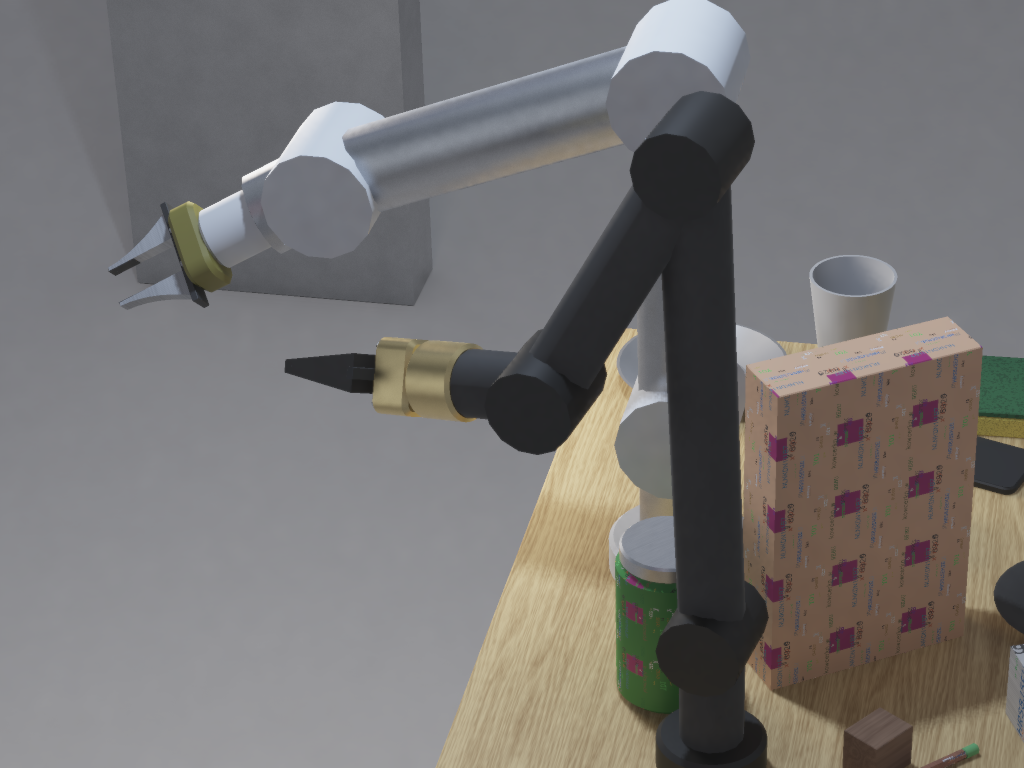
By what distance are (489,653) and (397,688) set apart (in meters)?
1.48

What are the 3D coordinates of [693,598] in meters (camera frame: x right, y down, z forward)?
(0.138, 0.164, 2.128)

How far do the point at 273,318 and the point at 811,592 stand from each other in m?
2.55

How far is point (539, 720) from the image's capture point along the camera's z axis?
7.534ft

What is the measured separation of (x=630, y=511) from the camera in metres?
2.50

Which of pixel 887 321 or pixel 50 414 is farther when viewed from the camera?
pixel 50 414

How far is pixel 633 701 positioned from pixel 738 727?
0.425 feet

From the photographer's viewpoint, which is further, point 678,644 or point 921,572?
point 921,572

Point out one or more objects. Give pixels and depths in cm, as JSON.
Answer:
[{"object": "cup", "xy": [851, 297], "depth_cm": 269.0}]

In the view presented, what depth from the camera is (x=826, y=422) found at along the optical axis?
2206 mm

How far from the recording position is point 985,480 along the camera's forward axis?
8.437 ft

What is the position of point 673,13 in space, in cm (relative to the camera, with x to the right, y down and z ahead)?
(12.9, -29.6, 223.1)

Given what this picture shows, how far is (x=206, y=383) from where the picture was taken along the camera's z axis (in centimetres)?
455.3

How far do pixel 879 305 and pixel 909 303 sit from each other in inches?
80.17

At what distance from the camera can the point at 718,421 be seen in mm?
2046

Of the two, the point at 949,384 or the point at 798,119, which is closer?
the point at 949,384

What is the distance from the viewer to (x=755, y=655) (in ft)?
7.66

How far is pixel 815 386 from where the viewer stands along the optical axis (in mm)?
2187
